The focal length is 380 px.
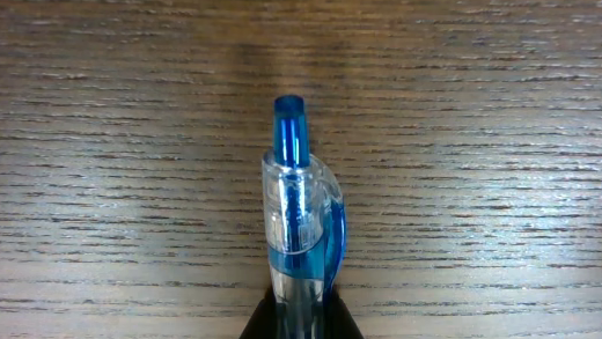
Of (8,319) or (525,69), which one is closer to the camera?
(525,69)

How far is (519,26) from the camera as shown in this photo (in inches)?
2.40

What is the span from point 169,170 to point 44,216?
34 mm

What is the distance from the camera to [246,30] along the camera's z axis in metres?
0.063

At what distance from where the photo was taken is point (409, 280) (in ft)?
0.303

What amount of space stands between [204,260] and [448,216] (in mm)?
58

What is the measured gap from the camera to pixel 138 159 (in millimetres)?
76

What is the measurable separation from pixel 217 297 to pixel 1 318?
6.4 cm

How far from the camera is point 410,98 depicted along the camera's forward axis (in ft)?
0.223

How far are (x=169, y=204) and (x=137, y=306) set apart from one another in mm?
38

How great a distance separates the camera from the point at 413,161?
75mm

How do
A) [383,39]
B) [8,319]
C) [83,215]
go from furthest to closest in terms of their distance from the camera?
1. [8,319]
2. [83,215]
3. [383,39]

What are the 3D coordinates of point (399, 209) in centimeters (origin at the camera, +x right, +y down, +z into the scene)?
(2.2, 0.9, 8.1)

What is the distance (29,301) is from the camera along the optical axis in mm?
101

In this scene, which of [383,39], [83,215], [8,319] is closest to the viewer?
[383,39]

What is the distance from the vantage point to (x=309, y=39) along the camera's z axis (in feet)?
0.207

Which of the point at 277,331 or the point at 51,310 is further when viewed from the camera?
the point at 51,310

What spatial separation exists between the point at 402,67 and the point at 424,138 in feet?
0.048

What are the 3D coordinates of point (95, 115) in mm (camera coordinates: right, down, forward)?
(-39, -10, 72)

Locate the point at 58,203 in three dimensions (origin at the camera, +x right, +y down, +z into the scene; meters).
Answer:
(-0.054, 0.007, 0.083)

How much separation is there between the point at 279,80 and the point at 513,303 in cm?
8.3

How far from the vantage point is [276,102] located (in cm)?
6.8
